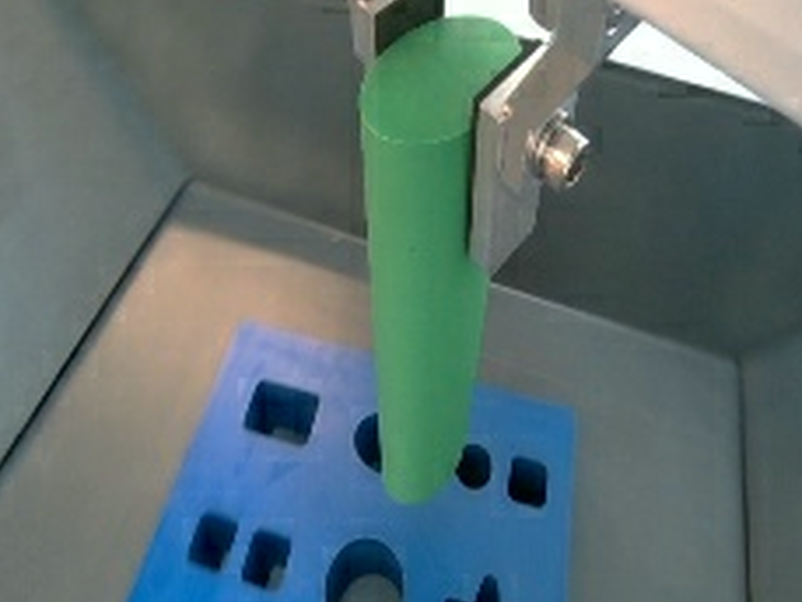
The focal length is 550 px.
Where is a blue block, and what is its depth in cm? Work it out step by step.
Pixel: (281, 505)
Edge pixels: (154, 533), (570, 552)
Span in the image = √((570 − 154)² + (552 − 533)²) = 416 px
Physical span ≈ 23.4 cm
Distance from the camera = focal length × physical span ÷ span in the image = 550 × 23.4 ÷ 416 = 30.9 cm
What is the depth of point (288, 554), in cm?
31.7
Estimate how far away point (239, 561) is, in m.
0.30
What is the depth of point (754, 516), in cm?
36.0
